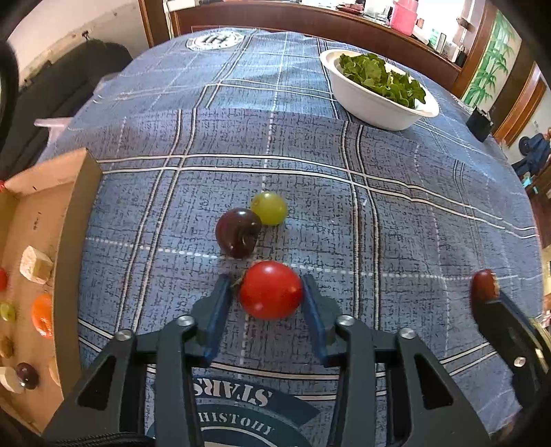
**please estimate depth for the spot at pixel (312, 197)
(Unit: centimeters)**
Approximately 15.4 cm.

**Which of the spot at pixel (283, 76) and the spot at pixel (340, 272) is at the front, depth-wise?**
The spot at pixel (340, 272) is closest.

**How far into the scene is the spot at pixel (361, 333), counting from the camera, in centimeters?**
Looks like 6.8 cm.

